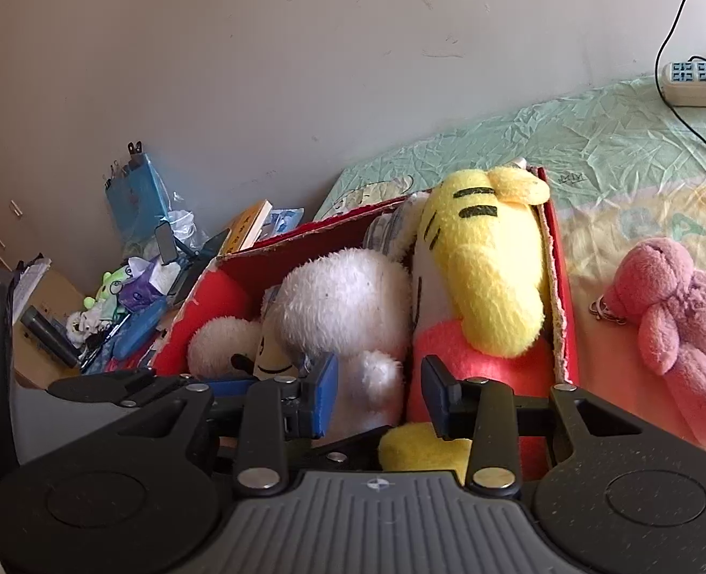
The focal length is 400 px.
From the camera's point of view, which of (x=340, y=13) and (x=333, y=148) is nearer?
(x=340, y=13)

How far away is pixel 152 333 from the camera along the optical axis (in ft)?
2.230

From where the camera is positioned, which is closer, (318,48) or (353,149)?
(318,48)

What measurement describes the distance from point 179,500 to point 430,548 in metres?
0.036

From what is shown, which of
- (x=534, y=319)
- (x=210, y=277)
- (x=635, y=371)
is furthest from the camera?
(x=210, y=277)

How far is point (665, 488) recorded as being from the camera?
43mm

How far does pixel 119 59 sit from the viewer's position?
0.663 metres

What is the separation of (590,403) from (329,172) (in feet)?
2.391

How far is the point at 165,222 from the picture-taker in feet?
2.572

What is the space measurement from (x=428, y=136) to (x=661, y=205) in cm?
43.2

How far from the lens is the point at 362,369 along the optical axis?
0.162 meters

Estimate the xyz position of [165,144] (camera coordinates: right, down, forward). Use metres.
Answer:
(-0.432, -0.315, 0.805)

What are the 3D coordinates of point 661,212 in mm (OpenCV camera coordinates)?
(279, -64, 281)

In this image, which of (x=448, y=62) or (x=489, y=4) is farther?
(x=448, y=62)

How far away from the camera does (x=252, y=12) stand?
21.55 inches

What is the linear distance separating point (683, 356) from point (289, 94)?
0.689m

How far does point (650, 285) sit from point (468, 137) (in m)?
0.437

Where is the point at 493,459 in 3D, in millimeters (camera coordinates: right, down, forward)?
(24, 30, 62)

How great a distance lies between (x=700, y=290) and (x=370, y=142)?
1.962 ft

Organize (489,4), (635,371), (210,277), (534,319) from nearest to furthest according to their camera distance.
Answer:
(534,319)
(635,371)
(210,277)
(489,4)

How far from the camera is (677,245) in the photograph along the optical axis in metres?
0.202

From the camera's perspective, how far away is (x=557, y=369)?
0.411 feet

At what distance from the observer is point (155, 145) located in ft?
2.661
